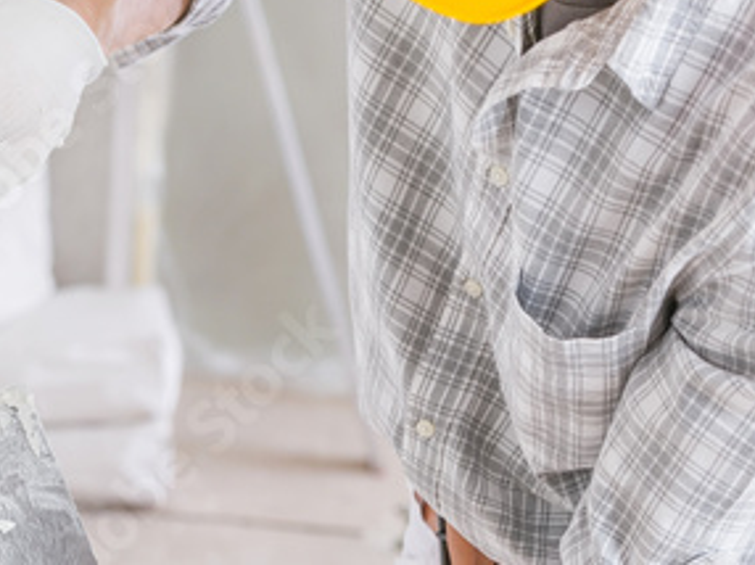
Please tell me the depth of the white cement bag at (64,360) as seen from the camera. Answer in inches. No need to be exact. Approx. 93 inches
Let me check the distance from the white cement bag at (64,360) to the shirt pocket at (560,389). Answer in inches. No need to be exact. Approx. 48 inches
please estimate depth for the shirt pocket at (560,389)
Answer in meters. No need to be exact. Approx. 1.19 meters
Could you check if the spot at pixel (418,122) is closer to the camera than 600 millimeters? No
